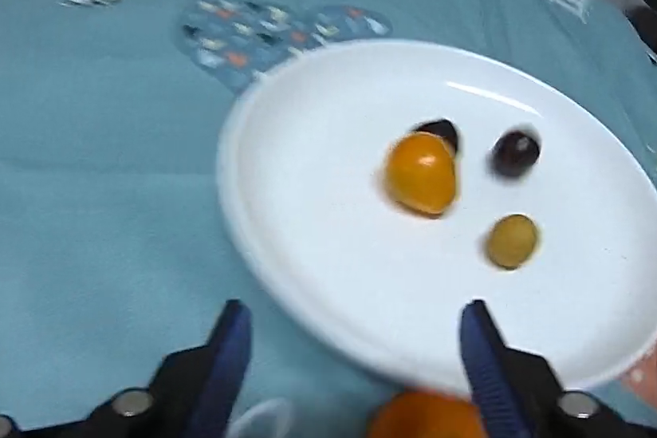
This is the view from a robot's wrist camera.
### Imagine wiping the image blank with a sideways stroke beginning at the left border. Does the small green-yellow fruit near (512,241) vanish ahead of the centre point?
no

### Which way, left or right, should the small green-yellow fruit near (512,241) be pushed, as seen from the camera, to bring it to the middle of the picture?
left

